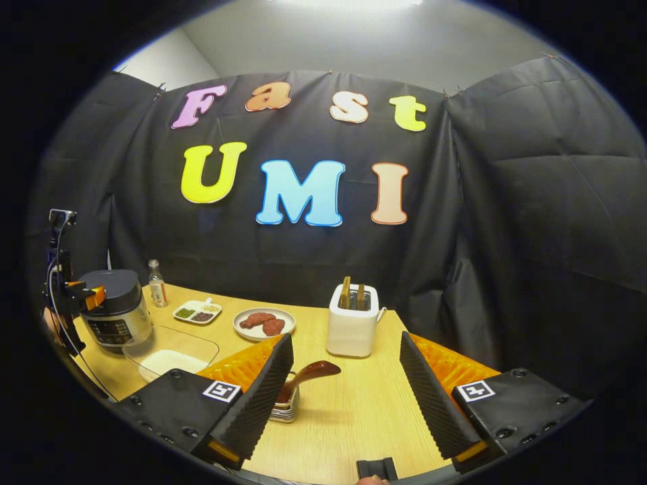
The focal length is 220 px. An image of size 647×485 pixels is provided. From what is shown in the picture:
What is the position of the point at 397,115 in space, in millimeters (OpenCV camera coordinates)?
(380, -793, 936)

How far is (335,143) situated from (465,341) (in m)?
1.128

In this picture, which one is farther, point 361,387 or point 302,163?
point 302,163

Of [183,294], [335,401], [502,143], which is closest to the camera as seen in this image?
[335,401]

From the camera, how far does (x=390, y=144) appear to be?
3.077 ft

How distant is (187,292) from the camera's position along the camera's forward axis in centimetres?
85.8

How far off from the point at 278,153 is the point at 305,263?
1.923 feet

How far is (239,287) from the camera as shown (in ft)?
3.083

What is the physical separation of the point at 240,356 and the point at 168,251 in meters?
1.092

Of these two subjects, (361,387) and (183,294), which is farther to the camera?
(183,294)

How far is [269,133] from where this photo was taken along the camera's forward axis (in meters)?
0.900

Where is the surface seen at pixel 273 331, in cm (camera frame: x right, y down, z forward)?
(-15.7, 30.4, 59.4)

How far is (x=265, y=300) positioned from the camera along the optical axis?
951 millimetres

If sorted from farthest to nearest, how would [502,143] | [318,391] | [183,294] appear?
1. [183,294]
2. [502,143]
3. [318,391]

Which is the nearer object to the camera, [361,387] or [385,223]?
[361,387]

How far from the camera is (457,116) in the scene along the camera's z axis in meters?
0.838

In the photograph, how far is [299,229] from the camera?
3.069 feet

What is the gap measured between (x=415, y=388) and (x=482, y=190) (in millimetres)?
952

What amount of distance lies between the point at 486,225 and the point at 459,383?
878 mm

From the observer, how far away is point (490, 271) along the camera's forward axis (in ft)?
2.102

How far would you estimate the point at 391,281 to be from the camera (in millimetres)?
981

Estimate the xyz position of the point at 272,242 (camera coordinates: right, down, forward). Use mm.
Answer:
(-224, 1, 934)

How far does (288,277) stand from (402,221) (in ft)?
1.960
